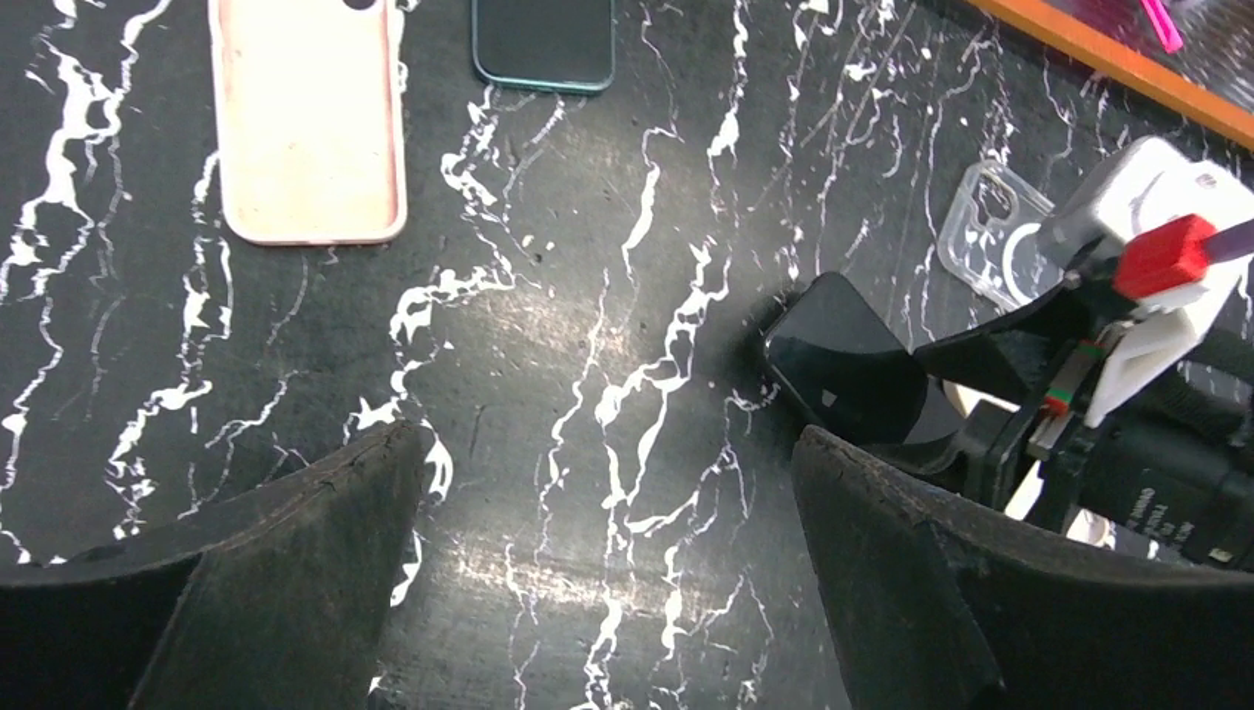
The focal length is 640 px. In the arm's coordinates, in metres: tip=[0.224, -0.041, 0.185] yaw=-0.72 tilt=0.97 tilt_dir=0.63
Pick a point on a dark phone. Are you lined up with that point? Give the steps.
Dark phone: at (842, 366)
Where the gripper would land, going straight down: (505, 418)
Gap right in the image ≈ 0.171 m
Gap up in the image ≈ 0.026 m
Image right, in the arm's axes = (cos(yaw), sin(yaw)) = (cos(-0.72), sin(-0.72)) = (0.752, -0.659)
Image up, in the arm's axes = (-sin(yaw), cos(yaw)) = (0.659, 0.752)
Move = gap right * image right + gap up * image up = 0.171 * (0.752, -0.659) + 0.026 * (0.659, 0.752) = (0.146, -0.093) m
New position = tip + move = (0.224, -0.041) + (0.146, -0.093) = (0.370, -0.134) m
Length of the move = sqrt(0.146^2 + (-0.093)^2) = 0.173 m
Lined up (within 0.02 m)? 0.173 >= 0.02, so no
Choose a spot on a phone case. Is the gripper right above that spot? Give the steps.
Phone case: at (306, 62)
Where the gripper would land, going straight down: (505, 418)
Gap right in the image ≈ -0.094 m
Gap up in the image ≈ 0.163 m
Image right, in the arm's axes = (cos(yaw), sin(yaw)) = (cos(-0.72), sin(-0.72)) = (0.752, -0.659)
Image up, in the arm's axes = (-sin(yaw), cos(yaw)) = (0.659, 0.752)
Move = gap right * image right + gap up * image up = -0.094 * (0.752, -0.659) + 0.163 * (0.659, 0.752) = (0.037, 0.185) m
New position = tip + move = (0.224, -0.041) + (0.037, 0.185) = (0.261, 0.144) m
Length of the move = sqrt(0.037^2 + 0.185^2) = 0.189 m
Lined up (within 0.02 m)? 0.189 >= 0.02, so no
